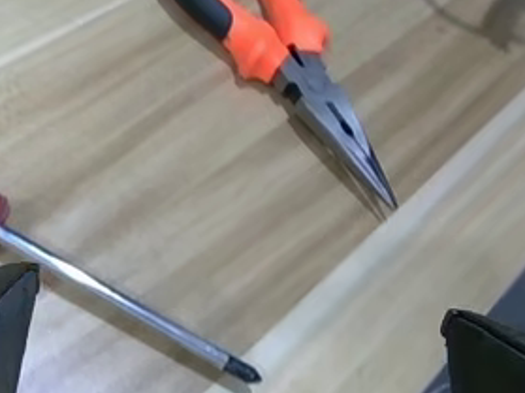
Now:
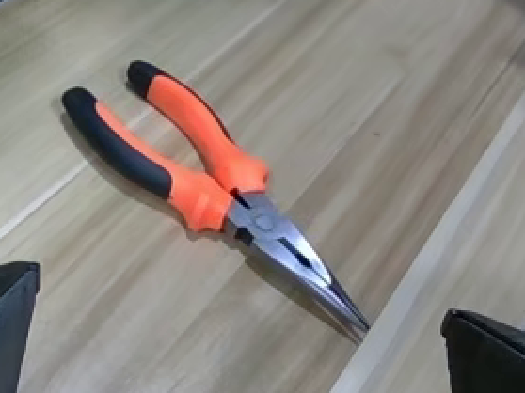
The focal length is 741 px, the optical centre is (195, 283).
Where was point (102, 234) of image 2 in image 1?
[151, 60]
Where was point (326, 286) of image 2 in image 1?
[363, 158]
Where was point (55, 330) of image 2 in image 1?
[90, 140]
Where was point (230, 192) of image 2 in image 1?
[287, 47]
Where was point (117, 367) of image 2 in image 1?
[145, 188]
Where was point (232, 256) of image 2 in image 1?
[276, 111]
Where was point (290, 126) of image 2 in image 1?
[357, 2]
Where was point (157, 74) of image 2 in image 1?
out of view
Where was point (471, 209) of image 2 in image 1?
[516, 122]
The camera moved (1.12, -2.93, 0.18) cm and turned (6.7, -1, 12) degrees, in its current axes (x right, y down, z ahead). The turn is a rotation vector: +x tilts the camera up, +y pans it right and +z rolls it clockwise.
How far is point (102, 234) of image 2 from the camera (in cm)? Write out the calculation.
Match in image 1: (151, 60)
Lens distortion: small
Without the rotation = (151, 60) rotated by (-6.7, 1, -12) degrees = (130, 163)
Parallax in y = 163 - 234 = -71 px
Pixels from centre = 163 - 283 = -120 px
Depth = (focal length * move down - pixels from centre * move ahead) / parallax = (741 * (-2.93) - (-120) * 0.18) / (-71) = (-2171.13 - (-21.6)) / (-71) = -2149.53 / (-71) = 30.3 cm
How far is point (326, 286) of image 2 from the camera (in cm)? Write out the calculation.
Match in image 1: (363, 158)
Lens distortion: small
Without the rotation = (363, 158) rotated by (-6.7, 1, -12) degrees = (353, 212)
Parallax in y = 212 - 286 = -74 px
Pixels from centre = 212 - 283 = -71 px
Depth = (focal length * move down - pixels from centre * move ahead) / parallax = (741 * (-2.93) - (-71) * 0.18) / (-74) = (-2171.13 - (-12.78)) / (-74) = -2158.35 / (-74) = 29.2 cm
